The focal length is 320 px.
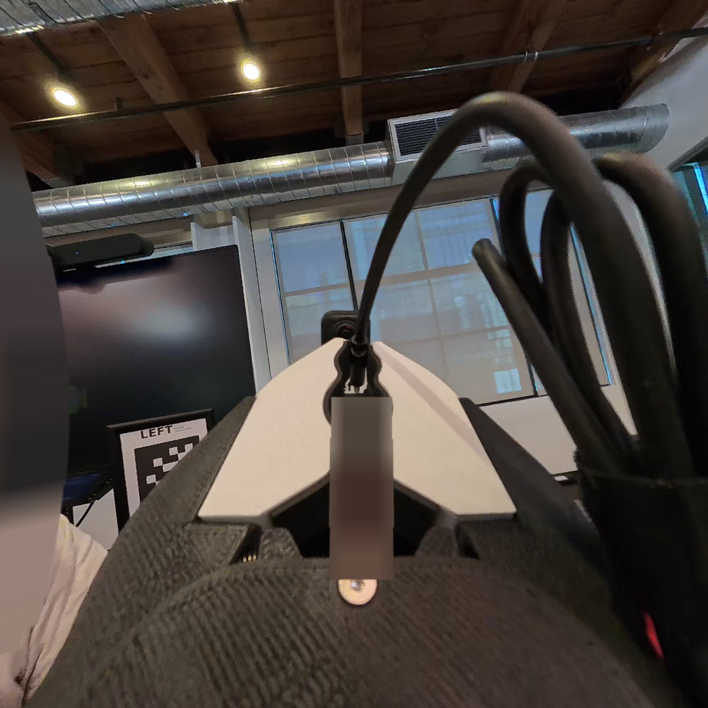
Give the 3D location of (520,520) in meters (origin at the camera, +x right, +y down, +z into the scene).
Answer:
(0.033, 0.033, 0.061)

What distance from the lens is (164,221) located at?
9.773ft

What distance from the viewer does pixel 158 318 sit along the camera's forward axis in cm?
155.7

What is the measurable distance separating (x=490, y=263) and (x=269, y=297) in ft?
10.427

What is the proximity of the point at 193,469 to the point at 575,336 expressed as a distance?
8.6cm

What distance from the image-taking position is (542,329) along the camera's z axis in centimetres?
6.0

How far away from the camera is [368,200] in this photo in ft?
10.325

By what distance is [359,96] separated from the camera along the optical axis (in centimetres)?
234.1

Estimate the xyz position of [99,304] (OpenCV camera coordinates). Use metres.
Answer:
(-1.213, -0.235, 1.568)

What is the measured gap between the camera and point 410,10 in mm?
2122

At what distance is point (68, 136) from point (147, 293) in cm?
217.7

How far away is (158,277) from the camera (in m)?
1.574

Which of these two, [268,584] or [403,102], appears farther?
[403,102]

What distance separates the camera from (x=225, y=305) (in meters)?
1.559

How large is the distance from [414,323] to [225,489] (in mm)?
3111

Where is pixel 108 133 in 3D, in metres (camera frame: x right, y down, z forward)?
(-1.964, -1.765, 2.667)

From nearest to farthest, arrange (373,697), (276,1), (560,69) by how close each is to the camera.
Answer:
(373,697), (276,1), (560,69)

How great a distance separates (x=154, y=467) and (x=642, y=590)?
0.998m

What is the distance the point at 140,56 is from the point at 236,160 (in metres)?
1.004

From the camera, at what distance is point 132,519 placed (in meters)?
0.064

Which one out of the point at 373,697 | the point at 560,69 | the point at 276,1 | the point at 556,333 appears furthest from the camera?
the point at 560,69

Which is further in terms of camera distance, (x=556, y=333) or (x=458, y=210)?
(x=458, y=210)

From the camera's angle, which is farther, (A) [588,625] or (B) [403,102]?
(B) [403,102]
